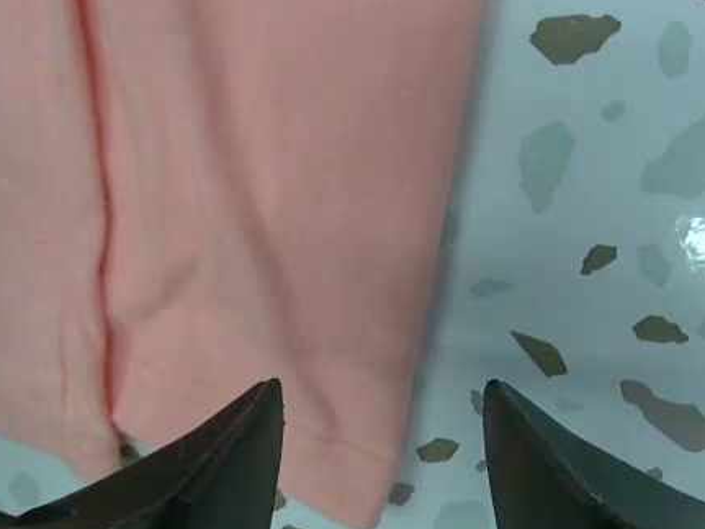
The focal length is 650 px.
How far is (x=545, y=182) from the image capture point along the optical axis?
0.161m

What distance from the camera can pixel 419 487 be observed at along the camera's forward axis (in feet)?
0.668

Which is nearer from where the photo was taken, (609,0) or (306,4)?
(609,0)

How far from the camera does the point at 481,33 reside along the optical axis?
156 millimetres

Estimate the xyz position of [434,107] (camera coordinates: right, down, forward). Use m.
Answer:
(0.021, -0.039, 0.164)

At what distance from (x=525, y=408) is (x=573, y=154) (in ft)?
0.223

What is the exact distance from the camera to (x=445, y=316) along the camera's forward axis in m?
0.182

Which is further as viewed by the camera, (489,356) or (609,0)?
(489,356)

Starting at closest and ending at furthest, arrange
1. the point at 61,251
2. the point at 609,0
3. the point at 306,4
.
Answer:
the point at 609,0
the point at 306,4
the point at 61,251

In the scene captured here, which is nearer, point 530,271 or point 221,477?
point 221,477

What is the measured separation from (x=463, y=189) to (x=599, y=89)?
4.0 cm

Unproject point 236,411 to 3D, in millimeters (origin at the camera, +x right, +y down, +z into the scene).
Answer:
(-22, 28, 121)

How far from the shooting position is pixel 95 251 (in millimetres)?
205

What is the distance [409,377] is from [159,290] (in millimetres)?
82

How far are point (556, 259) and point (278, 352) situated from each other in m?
0.087

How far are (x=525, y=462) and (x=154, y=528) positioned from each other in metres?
0.059

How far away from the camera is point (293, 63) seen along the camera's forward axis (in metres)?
0.171

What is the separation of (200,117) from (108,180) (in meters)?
0.042

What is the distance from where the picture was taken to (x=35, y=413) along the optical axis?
0.799ft

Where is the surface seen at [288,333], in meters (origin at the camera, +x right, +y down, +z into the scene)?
(-0.019, 0.021, 0.193)

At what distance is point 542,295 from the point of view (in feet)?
0.557

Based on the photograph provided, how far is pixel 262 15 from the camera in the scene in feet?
0.554

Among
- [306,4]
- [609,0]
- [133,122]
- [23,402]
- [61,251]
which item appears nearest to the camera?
[609,0]
